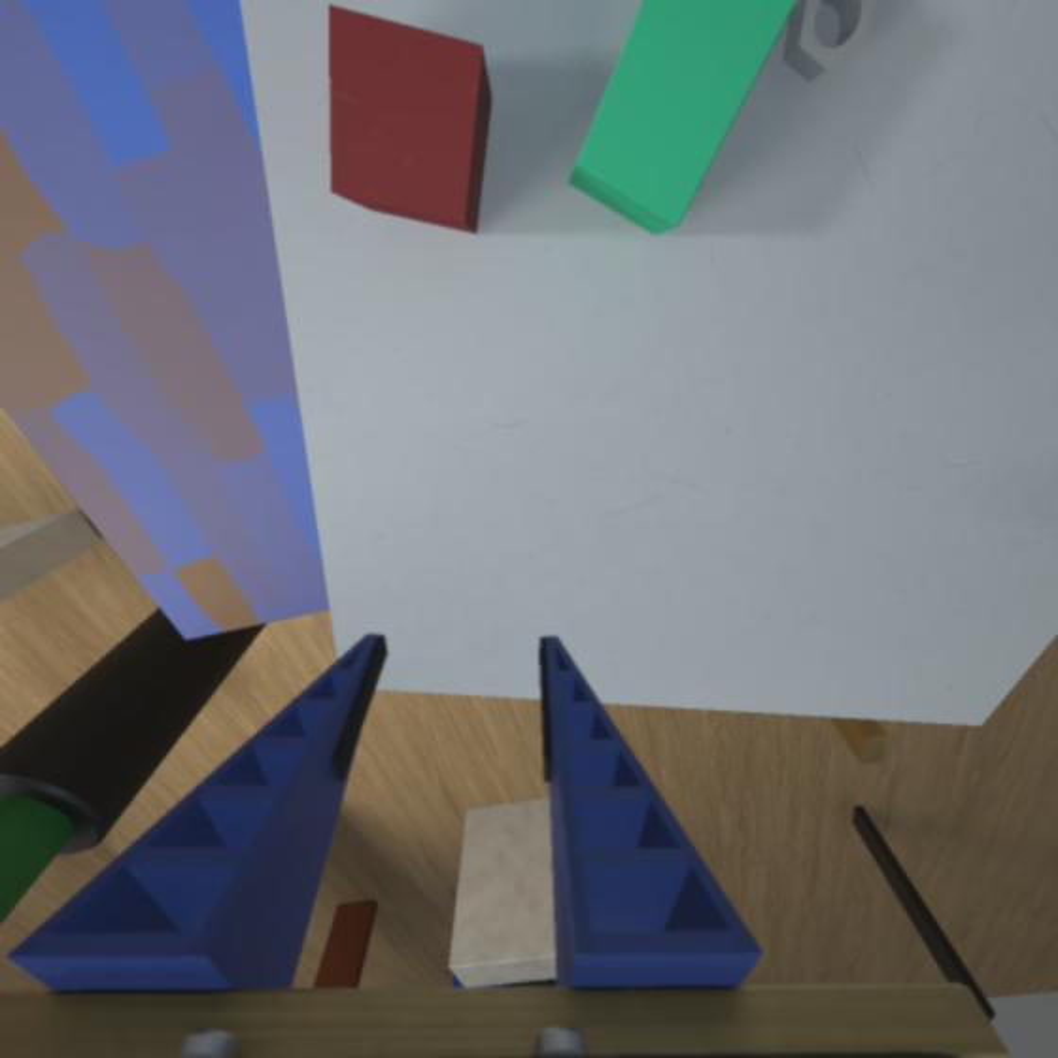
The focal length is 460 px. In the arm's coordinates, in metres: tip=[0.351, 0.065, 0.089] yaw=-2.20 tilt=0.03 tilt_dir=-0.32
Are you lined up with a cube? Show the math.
Cube: at (407, 119)
Where the gripper would land: (494, 465)
Gap right in the picture: about -0.019 m
Gap up in the picture: about 0.110 m
Picture right, in the arm's axes = (cos(yaw), sin(yaw)) = (cos(-2.20), sin(-2.20)) = (-0.589, -0.808)
Picture up, in the arm's axes = (-sin(yaw), cos(yaw)) = (0.808, -0.589)
Move = gap right * picture right + gap up * picture up = -0.019 * (-0.589, -0.808) + 0.110 * (0.808, -0.589) = (0.100, -0.049) m
Goal = tip + move = (0.351, 0.065) + (0.100, -0.049) = (0.451, 0.016) m
Distance to move = sqrt(0.100^2 + (-0.049)^2) = 0.111 m
Lined up (within 0.02 m)? 0.111 >= 0.02, so no
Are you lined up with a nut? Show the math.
Nut: at (805, 46)
Where the gripper would land: (494, 465)
Gap right in the picture: about 0.093 m
Gap up in the picture: about 0.136 m
Picture right, in the arm's axes = (cos(yaw), sin(yaw)) = (cos(-2.20), sin(-2.20)) = (-0.589, -0.808)
Picture up, in the arm's axes = (-sin(yaw), cos(yaw)) = (0.808, -0.589)
Move = gap right * picture right + gap up * picture up = 0.093 * (-0.589, -0.808) + 0.136 * (0.808, -0.589) = (0.055, -0.155) m
Goal = tip + move = (0.351, 0.065) + (0.055, -0.155) = (0.406, -0.090) m
Distance to move = sqrt(0.055^2 + (-0.155)^2) = 0.164 m
Lined up (within 0.02 m)? 0.164 >= 0.02, so no
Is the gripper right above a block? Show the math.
Block: at (673, 104)
Where the gripper would land: (494, 465)
Gap right in the picture: about 0.052 m
Gap up in the picture: about 0.117 m
Picture right, in the arm's axes = (cos(yaw), sin(yaw)) = (cos(-2.20), sin(-2.20)) = (-0.589, -0.808)
Picture up, in the arm's axes = (-sin(yaw), cos(yaw)) = (0.808, -0.589)
Move = gap right * picture right + gap up * picture up = 0.052 * (-0.589, -0.808) + 0.117 * (0.808, -0.589) = (0.064, -0.111) m
Goal = tip + move = (0.351, 0.065) + (0.064, -0.111) = (0.415, -0.046) m
Distance to move = sqrt(0.064^2 + (-0.111)^2) = 0.128 m
Lined up (within 0.02 m)? 0.128 >= 0.02, so no
